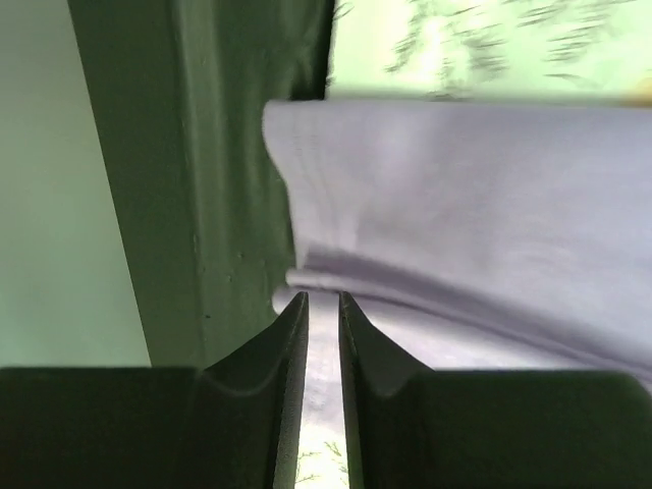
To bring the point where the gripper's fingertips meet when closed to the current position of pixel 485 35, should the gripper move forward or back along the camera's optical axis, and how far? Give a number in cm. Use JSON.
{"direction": "back", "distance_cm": 2.2}

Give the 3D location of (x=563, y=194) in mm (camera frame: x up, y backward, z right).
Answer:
(20, -141, 85)

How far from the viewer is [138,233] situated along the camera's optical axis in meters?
0.244

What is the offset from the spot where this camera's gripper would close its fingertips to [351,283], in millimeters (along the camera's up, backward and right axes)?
(2, -45, 14)

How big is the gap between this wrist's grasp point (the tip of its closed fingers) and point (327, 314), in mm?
64

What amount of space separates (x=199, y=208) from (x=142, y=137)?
0.045 metres

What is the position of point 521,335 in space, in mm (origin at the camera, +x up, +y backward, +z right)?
(-38, -173, 84)

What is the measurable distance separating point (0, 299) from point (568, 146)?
1.508ft

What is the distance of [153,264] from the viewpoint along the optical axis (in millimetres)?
254

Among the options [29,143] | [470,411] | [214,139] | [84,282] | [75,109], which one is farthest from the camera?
[84,282]

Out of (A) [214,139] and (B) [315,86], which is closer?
(B) [315,86]

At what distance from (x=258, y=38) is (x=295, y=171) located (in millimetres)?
55

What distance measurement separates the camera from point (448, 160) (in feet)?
0.498

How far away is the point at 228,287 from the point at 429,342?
120 mm

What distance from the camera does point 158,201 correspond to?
0.732 ft

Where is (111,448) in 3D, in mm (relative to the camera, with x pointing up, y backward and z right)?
(-15, -30, -16)

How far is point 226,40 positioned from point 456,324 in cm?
15.6

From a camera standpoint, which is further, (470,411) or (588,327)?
(588,327)

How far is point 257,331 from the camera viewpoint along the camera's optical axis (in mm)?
249

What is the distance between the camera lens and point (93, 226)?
258mm

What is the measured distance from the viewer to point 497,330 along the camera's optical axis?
175 mm

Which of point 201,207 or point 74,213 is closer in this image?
point 201,207

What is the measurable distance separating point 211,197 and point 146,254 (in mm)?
76

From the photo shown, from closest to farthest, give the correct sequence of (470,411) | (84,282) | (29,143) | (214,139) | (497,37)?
1. (470,411)
2. (497,37)
3. (214,139)
4. (29,143)
5. (84,282)

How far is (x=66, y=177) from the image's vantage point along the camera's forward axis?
24.3 centimetres

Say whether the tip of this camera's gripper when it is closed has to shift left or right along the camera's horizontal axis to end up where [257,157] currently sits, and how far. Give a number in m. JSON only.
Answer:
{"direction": "left", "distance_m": 0.030}

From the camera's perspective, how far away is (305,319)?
0.118m
